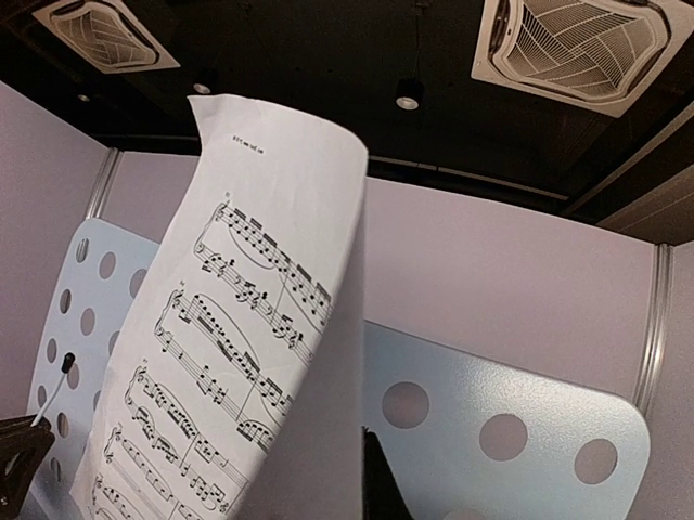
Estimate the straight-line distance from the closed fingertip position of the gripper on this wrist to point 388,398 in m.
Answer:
0.069

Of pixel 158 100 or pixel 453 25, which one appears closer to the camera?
pixel 453 25

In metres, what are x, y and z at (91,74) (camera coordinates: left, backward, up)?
(2.400, -2.577, 1.713)

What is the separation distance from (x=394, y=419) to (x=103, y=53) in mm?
3190

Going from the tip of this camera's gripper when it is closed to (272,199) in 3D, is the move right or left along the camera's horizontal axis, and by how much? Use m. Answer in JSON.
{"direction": "left", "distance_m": 0.031}

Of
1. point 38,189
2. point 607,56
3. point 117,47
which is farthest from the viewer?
point 117,47

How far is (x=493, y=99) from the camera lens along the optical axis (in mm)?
2998

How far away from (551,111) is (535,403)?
3476mm

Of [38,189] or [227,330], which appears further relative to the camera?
[38,189]

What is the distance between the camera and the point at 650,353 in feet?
1.620

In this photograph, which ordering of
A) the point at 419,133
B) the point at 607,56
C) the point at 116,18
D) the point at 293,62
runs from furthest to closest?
1. the point at 419,133
2. the point at 293,62
3. the point at 116,18
4. the point at 607,56

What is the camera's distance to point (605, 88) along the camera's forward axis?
149.4 centimetres

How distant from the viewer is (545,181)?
3.401 metres

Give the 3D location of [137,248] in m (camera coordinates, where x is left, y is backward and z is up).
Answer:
(0.147, -0.229, 0.006)

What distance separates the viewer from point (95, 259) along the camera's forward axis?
9.34 inches

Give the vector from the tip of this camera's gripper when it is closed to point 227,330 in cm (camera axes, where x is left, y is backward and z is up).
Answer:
(4.9, -4.5, 2.4)

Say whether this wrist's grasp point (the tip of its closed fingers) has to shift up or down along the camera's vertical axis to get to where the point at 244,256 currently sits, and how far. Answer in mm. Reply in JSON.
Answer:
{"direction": "up", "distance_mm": 53}

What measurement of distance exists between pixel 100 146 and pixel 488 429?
3.068 feet

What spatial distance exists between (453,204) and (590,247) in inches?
10.37

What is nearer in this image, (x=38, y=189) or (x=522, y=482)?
(x=522, y=482)

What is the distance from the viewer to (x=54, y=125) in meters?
0.573

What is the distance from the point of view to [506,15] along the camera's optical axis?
1.316 meters

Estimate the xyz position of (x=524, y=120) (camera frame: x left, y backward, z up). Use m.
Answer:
(-1.684, -3.121, 1.317)

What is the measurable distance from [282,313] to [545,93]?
7.214 ft

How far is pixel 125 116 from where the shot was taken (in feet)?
10.876

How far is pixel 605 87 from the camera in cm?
148.7

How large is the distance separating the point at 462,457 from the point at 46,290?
2.889ft
